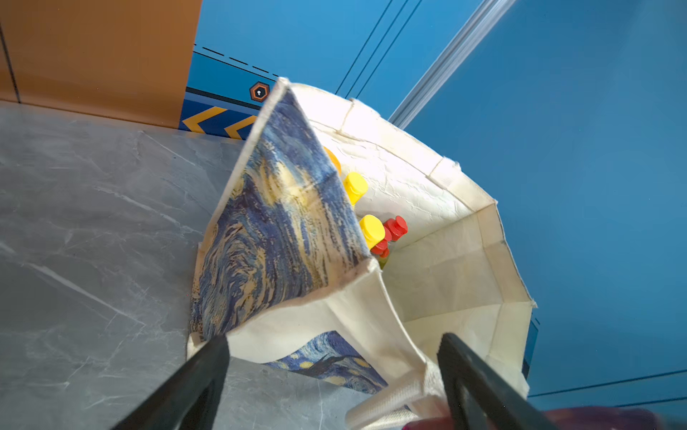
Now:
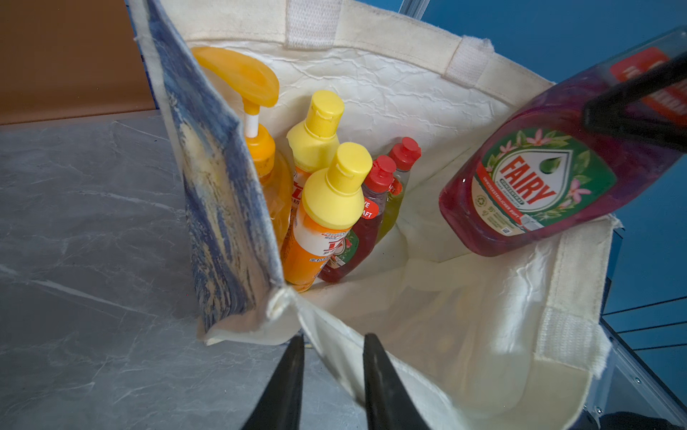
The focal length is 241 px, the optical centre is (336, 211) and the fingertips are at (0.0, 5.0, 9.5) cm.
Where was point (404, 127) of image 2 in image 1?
[395, 203]
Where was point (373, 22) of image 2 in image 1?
[392, 133]
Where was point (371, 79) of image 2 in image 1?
[381, 166]
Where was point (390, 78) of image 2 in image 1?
[393, 169]
